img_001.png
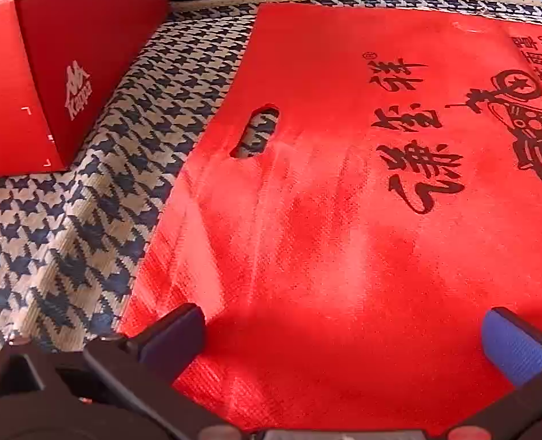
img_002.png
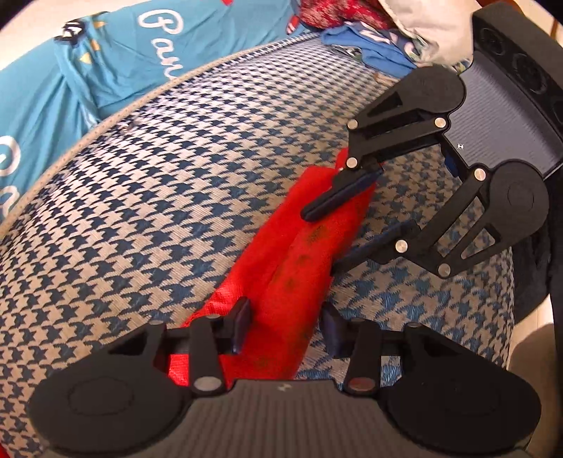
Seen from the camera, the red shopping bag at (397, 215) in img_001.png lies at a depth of 0.18 m.
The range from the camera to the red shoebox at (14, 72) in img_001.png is 0.21 m.
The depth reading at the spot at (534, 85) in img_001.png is 0.27 m.
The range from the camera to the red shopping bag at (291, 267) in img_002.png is 0.16 m.
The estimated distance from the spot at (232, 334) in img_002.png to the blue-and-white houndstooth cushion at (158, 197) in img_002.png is 0.16 m.
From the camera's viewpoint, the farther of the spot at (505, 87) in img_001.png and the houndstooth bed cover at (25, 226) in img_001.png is the spot at (505, 87) in img_001.png.
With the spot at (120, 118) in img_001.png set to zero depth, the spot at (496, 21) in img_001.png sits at 0.08 m.
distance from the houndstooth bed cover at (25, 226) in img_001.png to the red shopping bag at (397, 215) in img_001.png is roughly 0.20 m
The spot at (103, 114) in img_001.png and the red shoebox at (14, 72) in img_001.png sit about 0.09 m from each other.
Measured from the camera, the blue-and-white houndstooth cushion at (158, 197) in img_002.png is 0.22 m away.
